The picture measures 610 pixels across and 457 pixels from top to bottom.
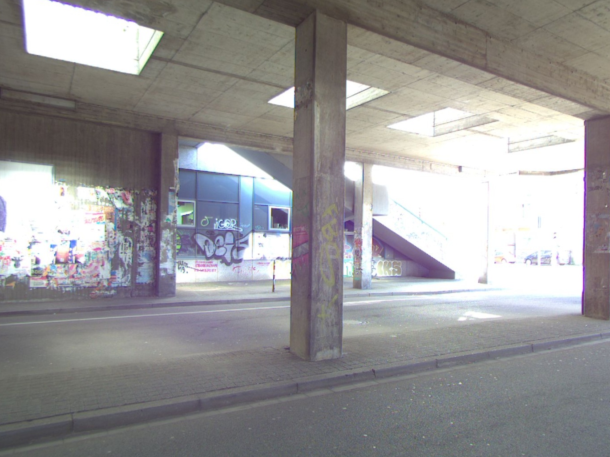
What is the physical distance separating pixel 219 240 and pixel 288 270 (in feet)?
39.0

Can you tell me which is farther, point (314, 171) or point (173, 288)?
point (173, 288)

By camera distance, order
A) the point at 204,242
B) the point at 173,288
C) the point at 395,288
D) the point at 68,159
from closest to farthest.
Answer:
1. the point at 68,159
2. the point at 173,288
3. the point at 395,288
4. the point at 204,242

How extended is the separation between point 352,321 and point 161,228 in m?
6.49

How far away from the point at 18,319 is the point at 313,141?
7.05 metres

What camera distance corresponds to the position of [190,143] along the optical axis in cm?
1646

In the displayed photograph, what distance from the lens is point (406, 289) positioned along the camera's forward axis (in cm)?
1563

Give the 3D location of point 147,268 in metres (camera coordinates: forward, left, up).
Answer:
(12.30, 4.40, -1.08)

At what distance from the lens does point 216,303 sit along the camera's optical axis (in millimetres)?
11128

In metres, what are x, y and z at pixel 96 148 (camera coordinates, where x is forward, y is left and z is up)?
(11.71, 5.49, 2.01)

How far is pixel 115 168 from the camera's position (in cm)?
1190

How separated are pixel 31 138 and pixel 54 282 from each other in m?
3.45

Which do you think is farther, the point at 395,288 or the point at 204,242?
the point at 204,242

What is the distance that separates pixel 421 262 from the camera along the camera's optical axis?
22.0 m

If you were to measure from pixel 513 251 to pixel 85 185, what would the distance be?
52.2 metres

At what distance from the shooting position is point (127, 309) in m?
10.2

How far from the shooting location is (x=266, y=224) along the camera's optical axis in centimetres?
1798

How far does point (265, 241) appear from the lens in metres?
18.0

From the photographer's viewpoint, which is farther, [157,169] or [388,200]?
[388,200]

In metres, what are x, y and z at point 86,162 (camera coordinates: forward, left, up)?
(11.54, 5.68, 1.66)

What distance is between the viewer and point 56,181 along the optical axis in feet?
36.8

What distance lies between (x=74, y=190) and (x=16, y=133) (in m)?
1.77

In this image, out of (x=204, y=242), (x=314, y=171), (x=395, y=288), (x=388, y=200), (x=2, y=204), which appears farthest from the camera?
(x=388, y=200)
